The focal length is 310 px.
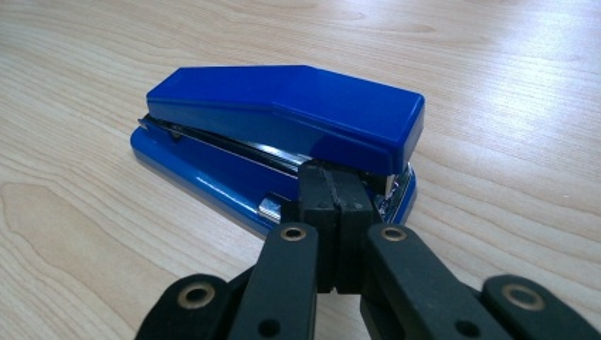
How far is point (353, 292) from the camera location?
8.0 cm

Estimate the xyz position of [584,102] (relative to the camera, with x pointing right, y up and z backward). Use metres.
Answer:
(0.146, 0.034, -0.157)

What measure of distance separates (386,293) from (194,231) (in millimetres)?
93

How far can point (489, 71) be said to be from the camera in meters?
0.178

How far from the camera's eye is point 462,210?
0.413 ft

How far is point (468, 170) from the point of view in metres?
0.138

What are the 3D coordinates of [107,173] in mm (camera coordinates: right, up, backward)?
(-97, -2, -154)

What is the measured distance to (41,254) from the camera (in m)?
0.130

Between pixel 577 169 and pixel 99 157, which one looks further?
pixel 99 157

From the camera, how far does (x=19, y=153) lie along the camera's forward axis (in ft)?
0.551

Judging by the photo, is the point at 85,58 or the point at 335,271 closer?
the point at 335,271

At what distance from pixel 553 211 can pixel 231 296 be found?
0.431ft

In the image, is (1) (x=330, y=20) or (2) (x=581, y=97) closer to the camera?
(2) (x=581, y=97)

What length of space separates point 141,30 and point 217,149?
0.169 meters

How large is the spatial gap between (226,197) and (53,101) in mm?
152

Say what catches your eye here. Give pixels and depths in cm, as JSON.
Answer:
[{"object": "stapler", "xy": [284, 121], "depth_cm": 8.6}]

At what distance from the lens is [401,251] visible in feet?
0.214

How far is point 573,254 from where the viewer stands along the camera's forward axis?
0.111 m
